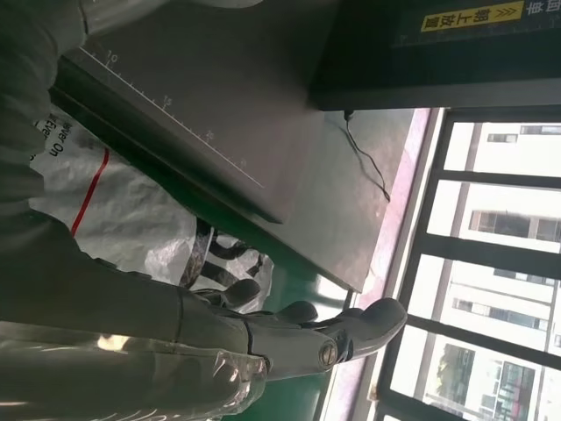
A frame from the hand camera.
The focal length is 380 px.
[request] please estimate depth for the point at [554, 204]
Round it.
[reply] 2.8 metres.
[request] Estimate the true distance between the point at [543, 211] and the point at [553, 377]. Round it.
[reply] 1.2 metres.
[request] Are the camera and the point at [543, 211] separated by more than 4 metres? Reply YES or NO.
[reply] NO.
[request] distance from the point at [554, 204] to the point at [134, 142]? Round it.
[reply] 3.3 metres.
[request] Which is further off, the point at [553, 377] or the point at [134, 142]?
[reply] The point at [553, 377].
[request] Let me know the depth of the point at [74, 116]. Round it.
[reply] 0.3 metres.
